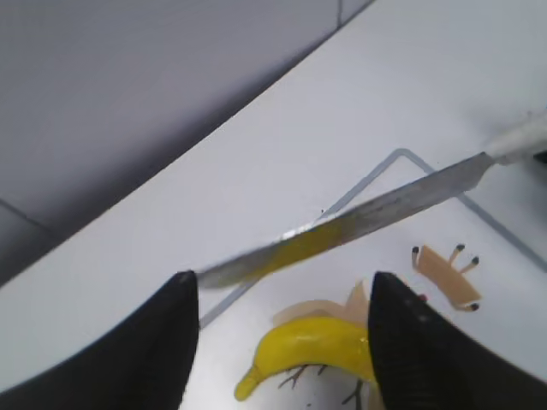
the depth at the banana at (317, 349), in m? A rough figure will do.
Approximately 0.32 metres.
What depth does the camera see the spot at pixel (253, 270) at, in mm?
Approximately 375 millimetres.
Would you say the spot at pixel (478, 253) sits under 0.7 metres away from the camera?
Yes.
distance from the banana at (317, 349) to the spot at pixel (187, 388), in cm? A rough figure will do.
Approximately 11 centimetres.
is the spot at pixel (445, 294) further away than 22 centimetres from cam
Yes.
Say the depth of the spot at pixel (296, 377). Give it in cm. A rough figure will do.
Approximately 34 centimetres.
